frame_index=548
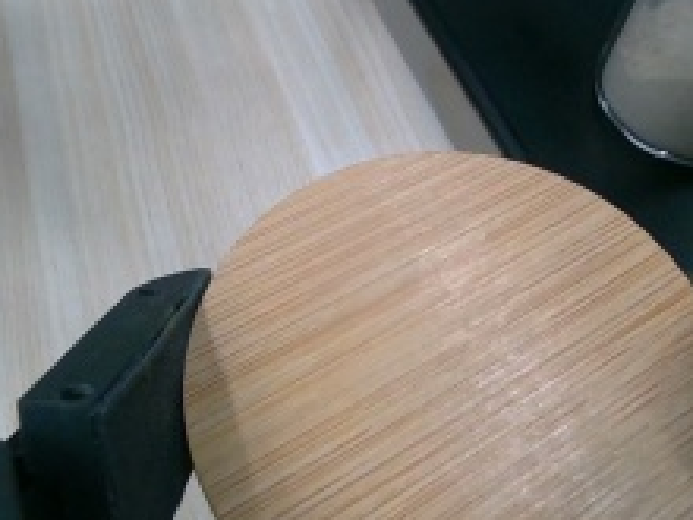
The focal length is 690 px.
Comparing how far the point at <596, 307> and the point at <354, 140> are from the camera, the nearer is the point at <596, 307>.
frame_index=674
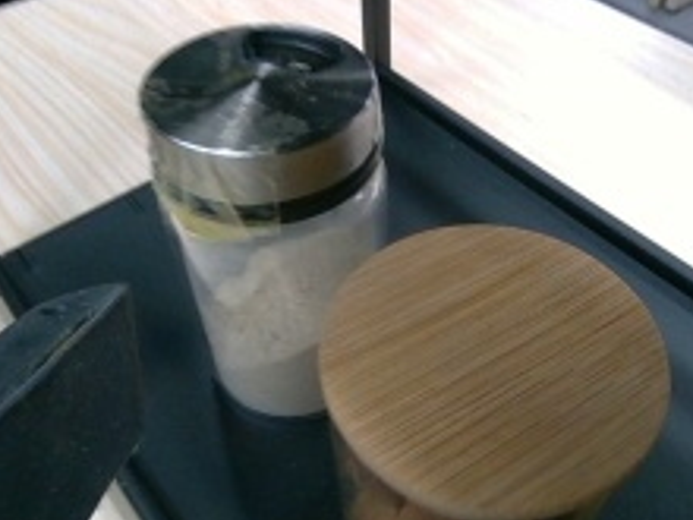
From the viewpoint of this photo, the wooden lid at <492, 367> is 177 millimetres away.
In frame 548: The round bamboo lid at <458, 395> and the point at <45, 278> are 213 millimetres apart.
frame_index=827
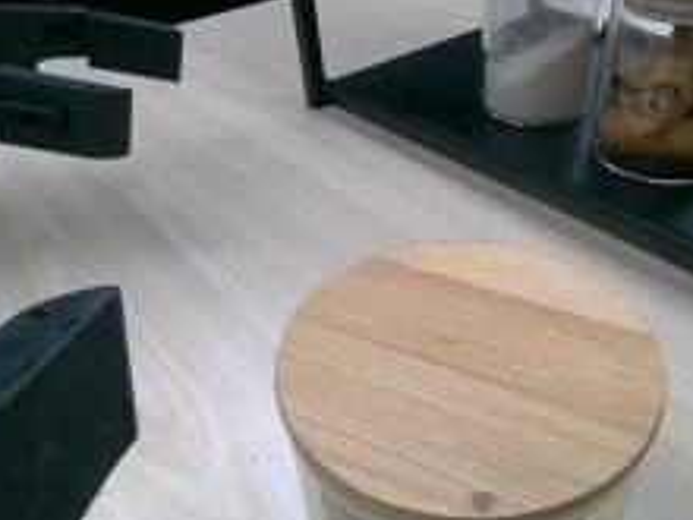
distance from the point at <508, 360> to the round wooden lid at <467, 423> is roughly 18 millimetres
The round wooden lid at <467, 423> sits 125 millimetres from the camera.
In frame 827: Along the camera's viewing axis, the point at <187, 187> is 399 millimetres out.
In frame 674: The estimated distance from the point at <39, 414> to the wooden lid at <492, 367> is 128 millimetres.
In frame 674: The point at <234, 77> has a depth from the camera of 226 millimetres.
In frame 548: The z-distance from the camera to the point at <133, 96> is 312 millimetres.
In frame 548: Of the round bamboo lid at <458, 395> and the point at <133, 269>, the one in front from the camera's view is the round bamboo lid at <458, 395>.
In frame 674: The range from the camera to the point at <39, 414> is 71 millimetres.
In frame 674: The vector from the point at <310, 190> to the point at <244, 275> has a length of 42 millimetres.
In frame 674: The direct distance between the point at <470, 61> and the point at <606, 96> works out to 97 millimetres.
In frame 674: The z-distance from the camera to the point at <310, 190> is 215 millimetres.
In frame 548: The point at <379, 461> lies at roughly 82 millimetres from the camera.
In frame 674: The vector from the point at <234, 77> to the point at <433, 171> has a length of 192 millimetres.
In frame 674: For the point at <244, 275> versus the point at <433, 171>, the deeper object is the point at <433, 171>.
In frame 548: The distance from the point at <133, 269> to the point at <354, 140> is 108 millimetres.
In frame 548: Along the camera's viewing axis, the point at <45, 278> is 259 millimetres out.
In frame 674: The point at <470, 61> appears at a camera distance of 486 millimetres.
